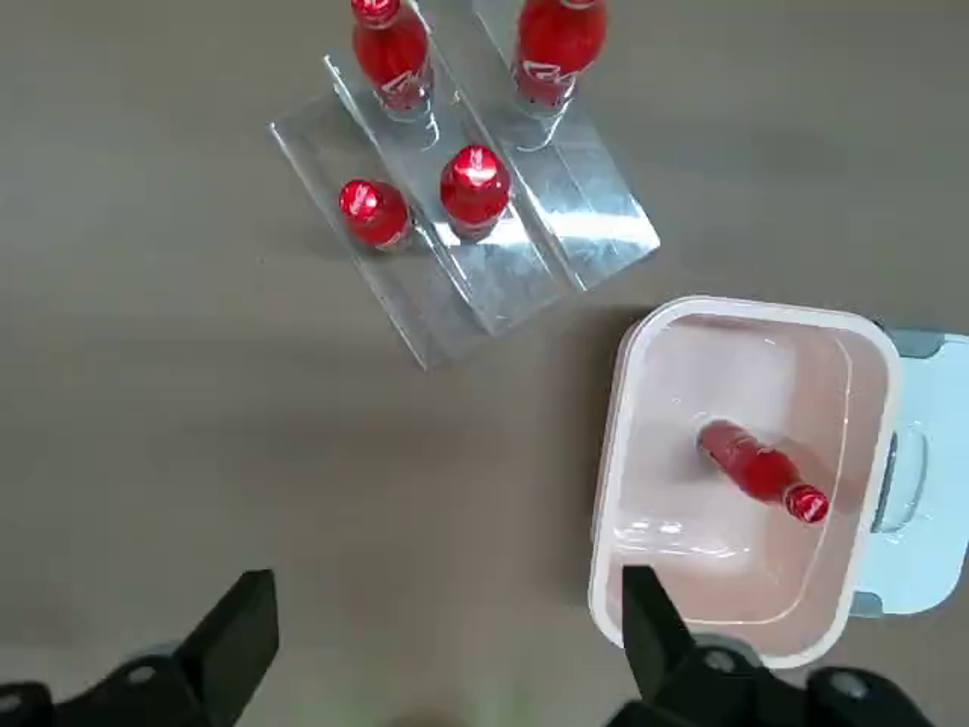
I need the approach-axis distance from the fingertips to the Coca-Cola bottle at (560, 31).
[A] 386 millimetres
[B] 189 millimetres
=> B
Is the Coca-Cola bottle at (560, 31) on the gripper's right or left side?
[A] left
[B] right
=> B
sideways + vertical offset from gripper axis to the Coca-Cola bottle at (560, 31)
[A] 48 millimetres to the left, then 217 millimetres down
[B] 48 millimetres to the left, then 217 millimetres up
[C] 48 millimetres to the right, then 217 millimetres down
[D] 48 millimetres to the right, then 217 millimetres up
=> D
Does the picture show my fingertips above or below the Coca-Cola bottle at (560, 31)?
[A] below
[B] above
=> A
